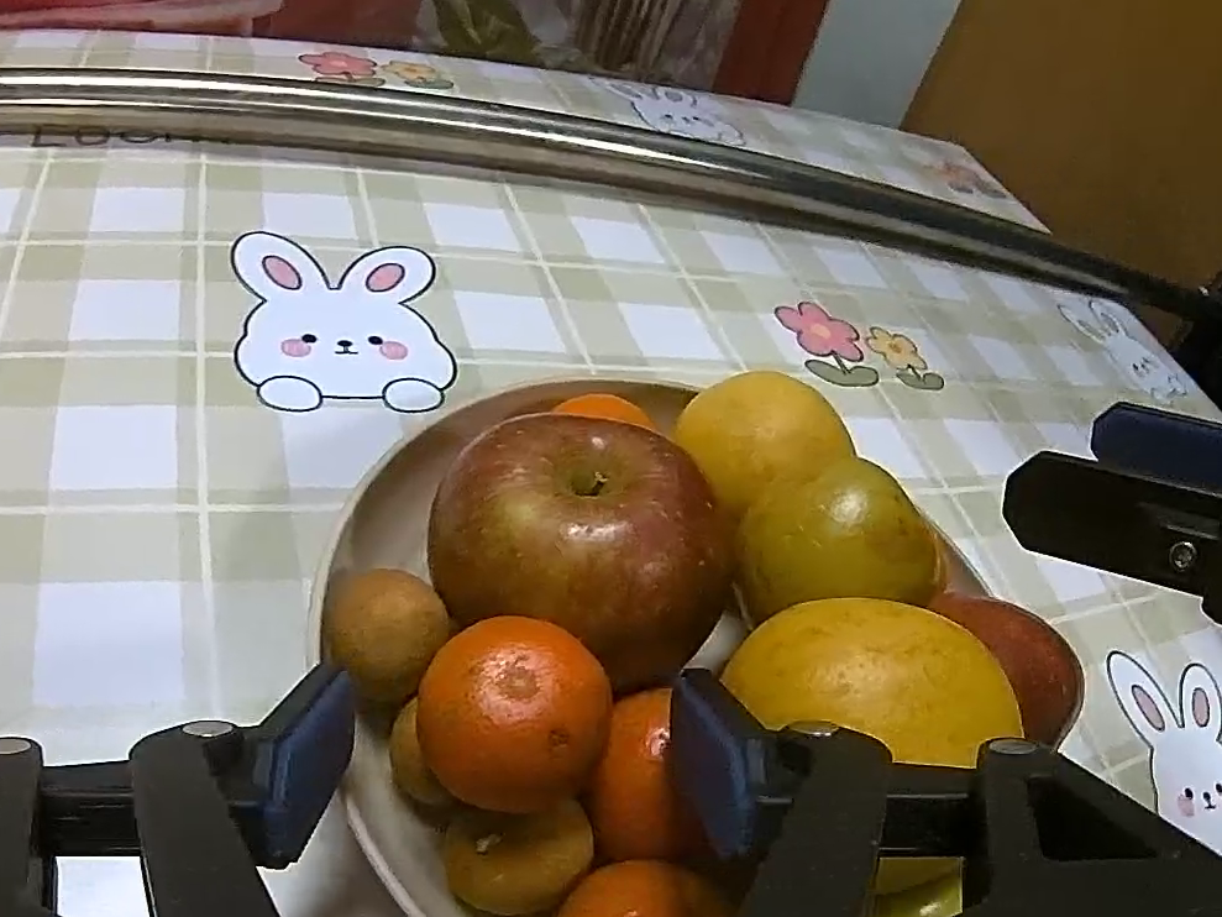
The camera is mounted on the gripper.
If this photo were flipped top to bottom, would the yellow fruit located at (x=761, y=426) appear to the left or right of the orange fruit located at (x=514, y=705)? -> right
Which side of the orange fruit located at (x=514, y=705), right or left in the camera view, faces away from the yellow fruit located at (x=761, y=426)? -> left
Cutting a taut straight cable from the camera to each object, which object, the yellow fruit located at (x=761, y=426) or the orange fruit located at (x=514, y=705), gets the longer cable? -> the yellow fruit
